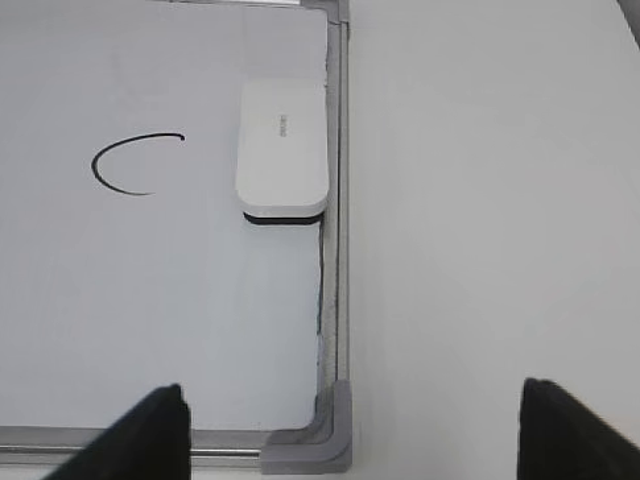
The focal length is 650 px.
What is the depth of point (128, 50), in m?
0.540
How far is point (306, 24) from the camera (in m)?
0.576
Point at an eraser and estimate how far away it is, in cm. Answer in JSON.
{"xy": [283, 147], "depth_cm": 45.4}
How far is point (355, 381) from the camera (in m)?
0.374
